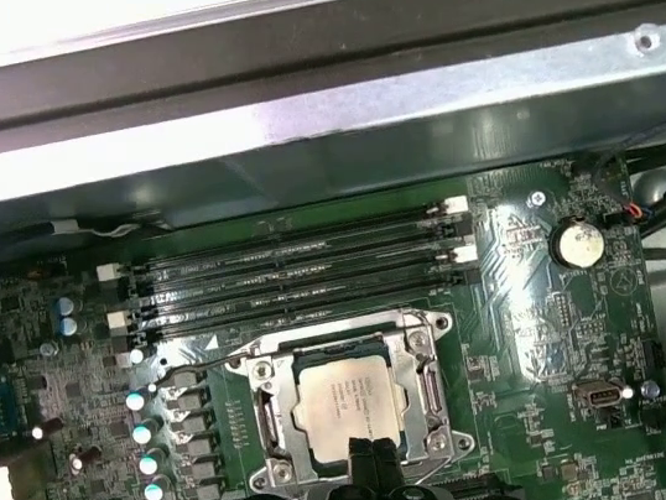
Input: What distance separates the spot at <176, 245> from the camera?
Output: 21.9 cm.
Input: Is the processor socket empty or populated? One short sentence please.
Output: The socket is populated, with a processor sitting in it.
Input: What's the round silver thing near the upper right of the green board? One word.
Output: Battery
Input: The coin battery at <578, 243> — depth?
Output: 21.2 cm.
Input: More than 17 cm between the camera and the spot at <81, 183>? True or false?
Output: False.
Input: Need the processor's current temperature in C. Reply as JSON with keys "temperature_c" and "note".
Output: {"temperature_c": null, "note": "Can't tell the temperature from a photo."}
